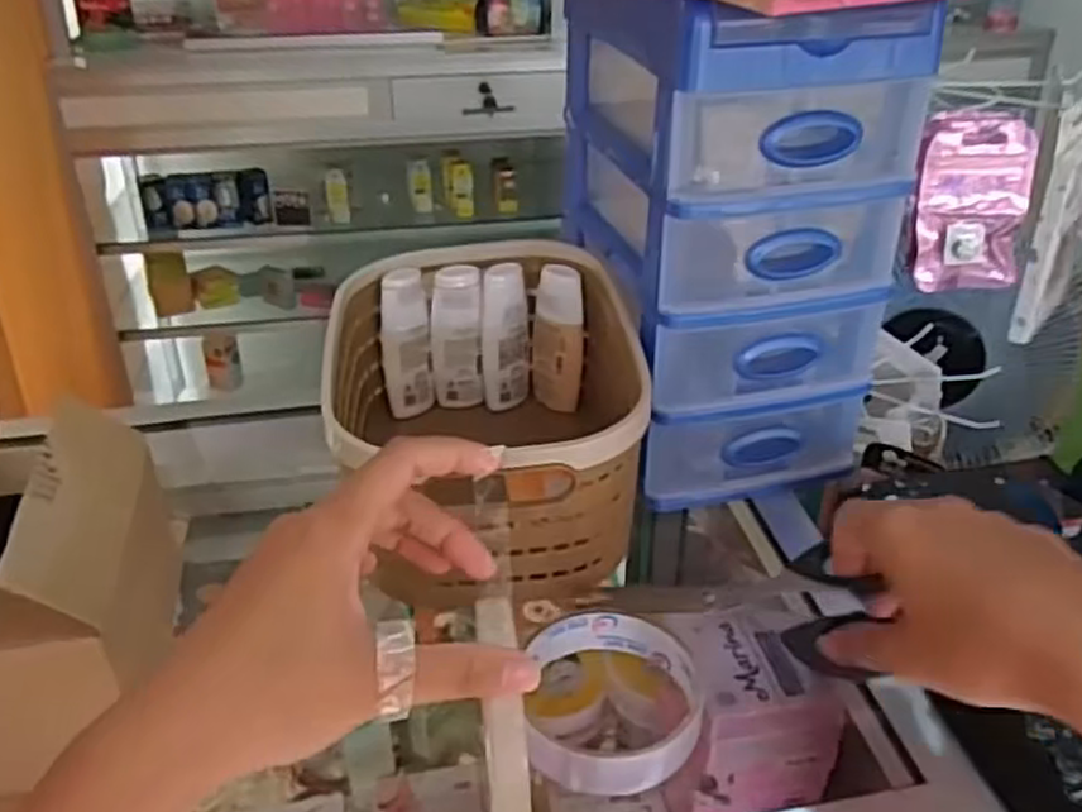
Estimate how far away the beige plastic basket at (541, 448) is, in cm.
51.8
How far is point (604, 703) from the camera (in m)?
0.40
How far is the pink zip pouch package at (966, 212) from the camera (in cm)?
53.9
